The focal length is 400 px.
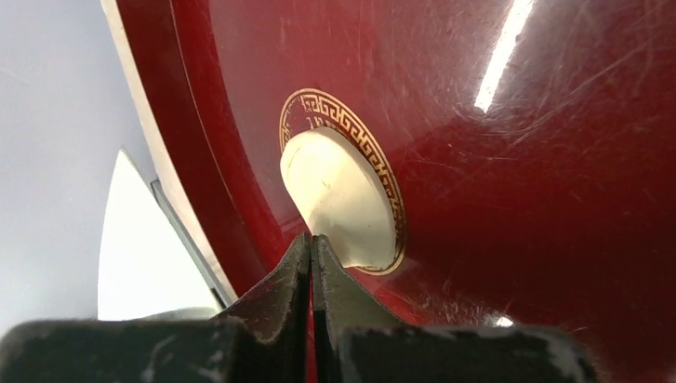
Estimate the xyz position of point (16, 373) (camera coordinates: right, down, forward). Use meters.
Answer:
(-0.026, 0.014, 0.031)

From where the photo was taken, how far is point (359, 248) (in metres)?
0.14

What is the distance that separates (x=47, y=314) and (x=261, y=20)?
75.4cm

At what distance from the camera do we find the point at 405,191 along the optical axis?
0.359 feet

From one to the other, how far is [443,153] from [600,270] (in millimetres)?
38

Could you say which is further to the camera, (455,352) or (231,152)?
(231,152)

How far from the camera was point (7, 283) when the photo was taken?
573 mm

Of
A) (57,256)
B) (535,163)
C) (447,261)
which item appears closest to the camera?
(535,163)

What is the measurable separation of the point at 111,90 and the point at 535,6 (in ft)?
1.77

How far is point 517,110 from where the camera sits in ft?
0.24

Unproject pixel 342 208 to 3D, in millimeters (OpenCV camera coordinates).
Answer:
(1, 6, 131)

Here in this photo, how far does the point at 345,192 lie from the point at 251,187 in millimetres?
106

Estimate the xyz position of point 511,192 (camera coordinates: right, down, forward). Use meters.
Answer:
(0.035, 0.000, 0.083)

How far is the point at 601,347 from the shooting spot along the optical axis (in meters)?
0.08

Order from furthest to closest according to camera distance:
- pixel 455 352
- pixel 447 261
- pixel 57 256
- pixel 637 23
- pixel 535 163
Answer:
1. pixel 57 256
2. pixel 447 261
3. pixel 535 163
4. pixel 637 23
5. pixel 455 352

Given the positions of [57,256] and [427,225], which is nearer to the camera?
[427,225]

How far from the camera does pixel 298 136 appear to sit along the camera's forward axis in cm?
13.2

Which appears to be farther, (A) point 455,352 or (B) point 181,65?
(B) point 181,65

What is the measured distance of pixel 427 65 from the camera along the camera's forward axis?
3.41 inches

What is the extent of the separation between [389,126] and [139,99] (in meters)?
0.39

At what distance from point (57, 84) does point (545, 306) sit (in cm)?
53.4

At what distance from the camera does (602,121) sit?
6.4 centimetres

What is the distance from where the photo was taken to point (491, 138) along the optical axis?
0.08m
